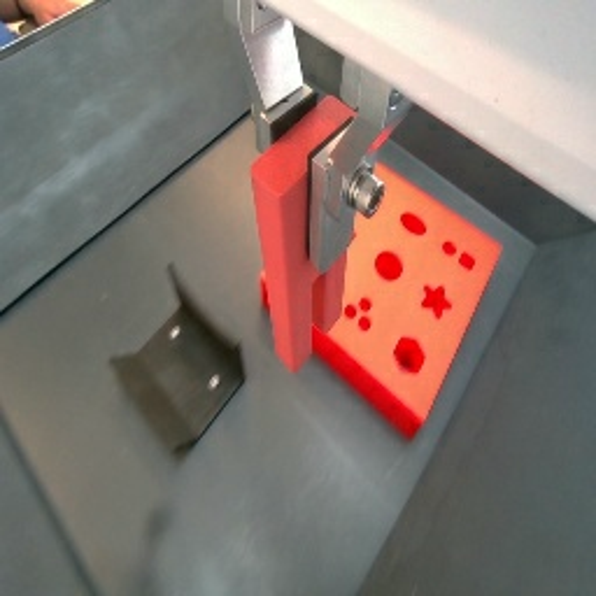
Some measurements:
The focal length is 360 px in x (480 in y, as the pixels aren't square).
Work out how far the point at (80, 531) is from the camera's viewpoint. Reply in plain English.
Seen from the camera, the point at (80, 531) lies at a depth of 15.0 inches.
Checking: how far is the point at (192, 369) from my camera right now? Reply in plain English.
The distance from the camera to the point at (192, 369) comes out to 17.7 inches.
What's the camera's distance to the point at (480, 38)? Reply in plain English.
The camera depth at the point at (480, 38) is 2.4 inches.
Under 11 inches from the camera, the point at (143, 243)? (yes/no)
No
